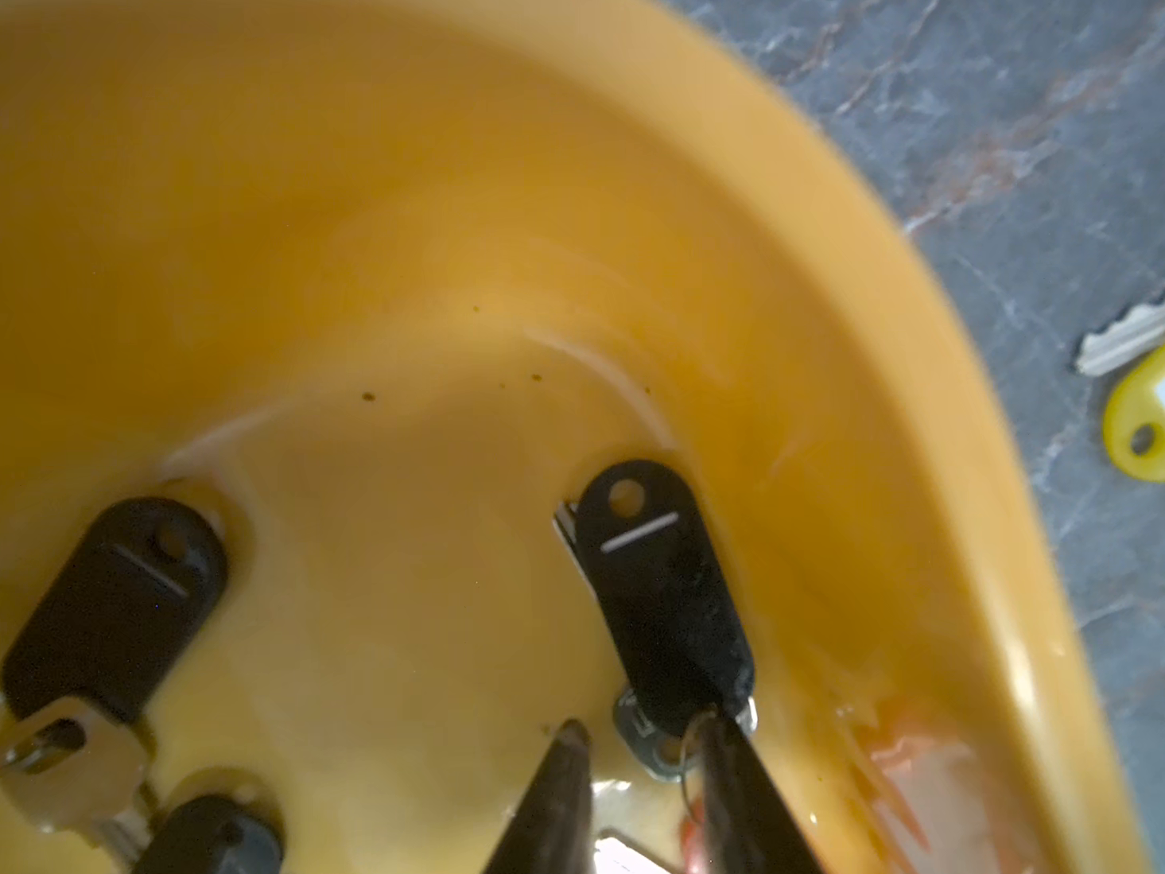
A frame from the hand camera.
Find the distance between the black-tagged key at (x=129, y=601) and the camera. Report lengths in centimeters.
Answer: 9.0
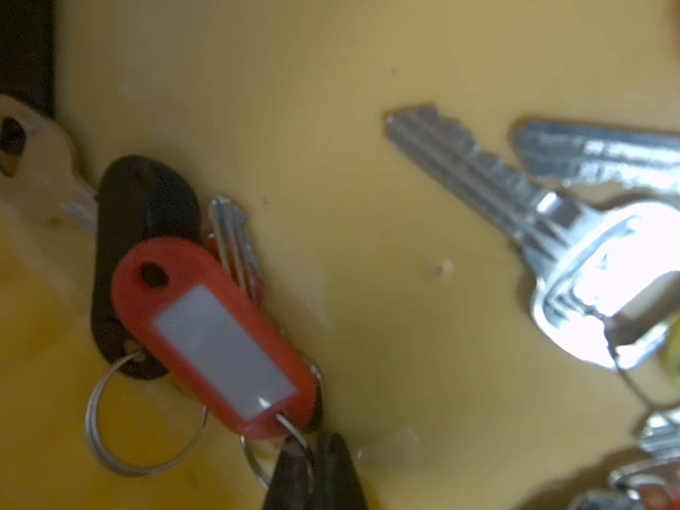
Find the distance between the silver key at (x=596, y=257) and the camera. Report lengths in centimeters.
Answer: 6.7
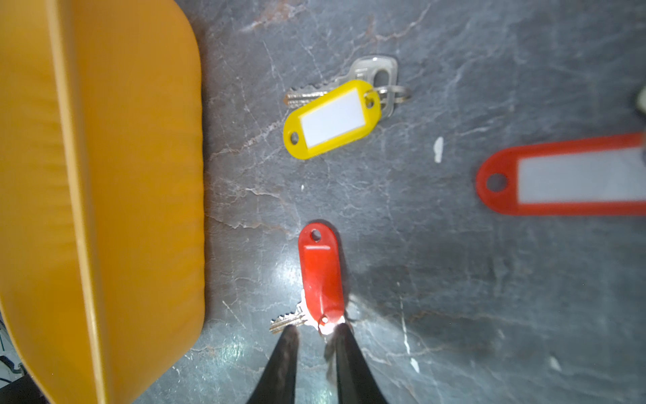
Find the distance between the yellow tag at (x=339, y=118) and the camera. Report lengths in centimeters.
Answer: 9.8
